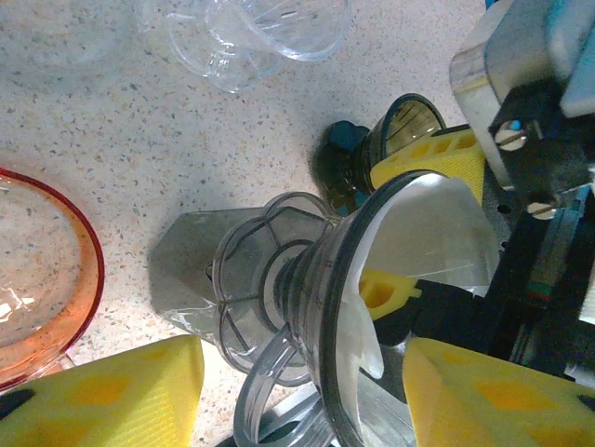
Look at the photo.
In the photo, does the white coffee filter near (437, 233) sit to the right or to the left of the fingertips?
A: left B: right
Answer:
B
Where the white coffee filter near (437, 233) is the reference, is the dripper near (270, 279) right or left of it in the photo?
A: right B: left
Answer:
B
